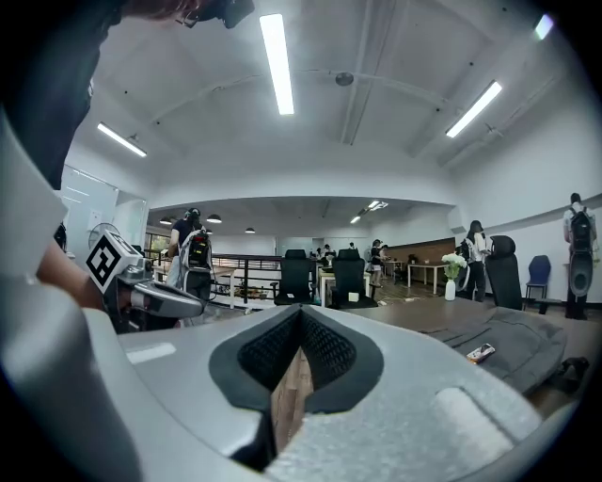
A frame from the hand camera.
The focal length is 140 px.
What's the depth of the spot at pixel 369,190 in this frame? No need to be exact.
Close to 249 centimetres.
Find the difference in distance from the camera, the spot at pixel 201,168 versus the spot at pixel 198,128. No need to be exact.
Approximately 58 centimetres.
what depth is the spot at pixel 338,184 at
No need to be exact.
About 252 centimetres from the camera.
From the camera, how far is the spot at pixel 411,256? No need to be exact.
I'd estimate 398 centimetres.
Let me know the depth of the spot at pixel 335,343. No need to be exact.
About 6 centimetres.
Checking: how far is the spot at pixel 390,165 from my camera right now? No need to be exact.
I'd estimate 254 centimetres.
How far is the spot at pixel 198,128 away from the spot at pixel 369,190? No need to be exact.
Roughly 363 centimetres.
